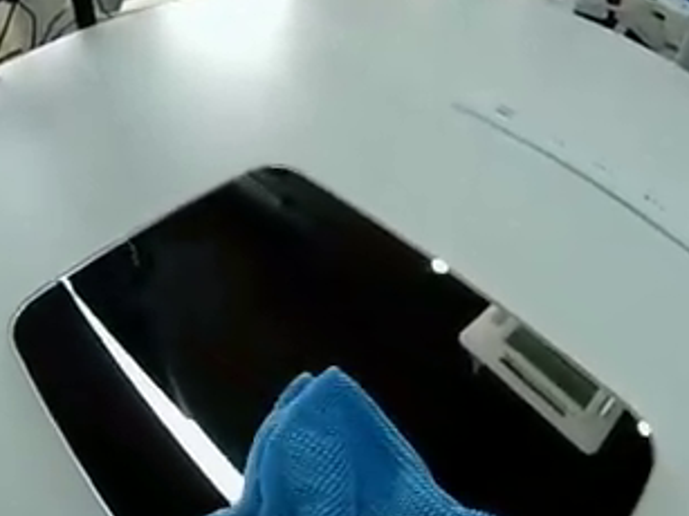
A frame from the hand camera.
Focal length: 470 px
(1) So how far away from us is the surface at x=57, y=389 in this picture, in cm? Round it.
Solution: 15 centimetres
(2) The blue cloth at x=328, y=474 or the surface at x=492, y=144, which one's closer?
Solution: The blue cloth at x=328, y=474
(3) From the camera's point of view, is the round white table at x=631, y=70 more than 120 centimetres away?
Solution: No
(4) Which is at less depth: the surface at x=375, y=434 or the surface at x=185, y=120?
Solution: The surface at x=375, y=434
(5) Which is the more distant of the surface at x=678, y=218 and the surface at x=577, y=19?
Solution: The surface at x=577, y=19
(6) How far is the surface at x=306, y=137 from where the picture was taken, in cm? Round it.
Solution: 29 centimetres
